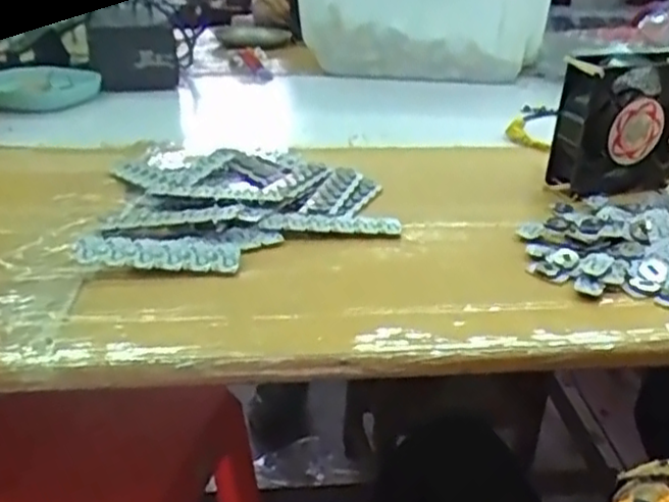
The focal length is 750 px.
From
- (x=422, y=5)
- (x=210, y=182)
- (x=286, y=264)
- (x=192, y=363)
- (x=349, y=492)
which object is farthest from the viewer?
(x=349, y=492)

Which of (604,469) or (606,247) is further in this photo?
(604,469)

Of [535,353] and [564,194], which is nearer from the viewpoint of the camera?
[535,353]

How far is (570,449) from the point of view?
1270 mm

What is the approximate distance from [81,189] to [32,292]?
0.685ft

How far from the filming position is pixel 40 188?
631 millimetres

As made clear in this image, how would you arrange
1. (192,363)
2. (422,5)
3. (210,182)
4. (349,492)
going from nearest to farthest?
(192,363)
(210,182)
(422,5)
(349,492)

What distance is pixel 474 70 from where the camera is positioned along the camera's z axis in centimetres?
106.4

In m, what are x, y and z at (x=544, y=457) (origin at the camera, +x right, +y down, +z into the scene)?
(0.354, 0.349, 1.241)

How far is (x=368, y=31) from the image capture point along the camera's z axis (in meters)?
1.034

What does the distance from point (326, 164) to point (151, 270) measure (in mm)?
253

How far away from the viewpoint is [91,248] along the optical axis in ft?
1.629

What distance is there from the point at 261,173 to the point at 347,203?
0.104 metres

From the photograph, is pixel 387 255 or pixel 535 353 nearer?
pixel 535 353

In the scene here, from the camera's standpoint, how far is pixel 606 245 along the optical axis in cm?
52.2

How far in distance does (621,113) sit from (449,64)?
44.8 centimetres

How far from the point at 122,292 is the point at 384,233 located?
0.196m

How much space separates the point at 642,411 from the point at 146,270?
0.502 meters

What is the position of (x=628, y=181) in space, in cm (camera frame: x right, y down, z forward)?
(26.5, -6.3, 65.7)

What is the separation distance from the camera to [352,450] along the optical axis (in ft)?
4.517

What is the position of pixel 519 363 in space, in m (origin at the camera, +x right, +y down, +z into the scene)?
(0.109, 0.066, 0.432)

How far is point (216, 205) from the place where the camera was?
0.564 metres

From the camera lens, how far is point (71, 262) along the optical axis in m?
0.497
